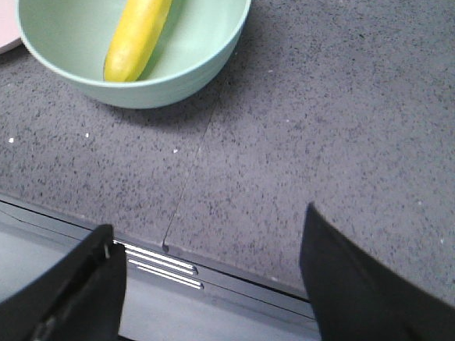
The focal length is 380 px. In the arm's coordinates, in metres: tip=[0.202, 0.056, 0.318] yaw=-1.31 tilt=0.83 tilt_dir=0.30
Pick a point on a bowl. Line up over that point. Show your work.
Bowl: pixel (70, 5)
Where the gripper would land: (224, 307)
Error right in the picture: about -0.136 m
Error up in the picture: about 0.264 m
Picture right, in the arm's axes = (cos(yaw), sin(yaw)) = (cos(-1.31), sin(-1.31)) = (0.258, -0.966)
Picture up, in the arm's axes = (-sin(yaw), cos(yaw)) = (0.966, 0.258)
Move = error right * picture right + error up * picture up = -0.136 * (0.258, -0.966) + 0.264 * (0.966, 0.258) = (0.220, 0.199) m
Target = tip + move = (0.202, 0.056) + (0.220, 0.199) = (0.422, 0.255) m
Length of the move = sqrt(0.220^2 + 0.199^2) = 0.297 m
Lined up to begin with (within 0.02 m)? 0.297 >= 0.02, so no
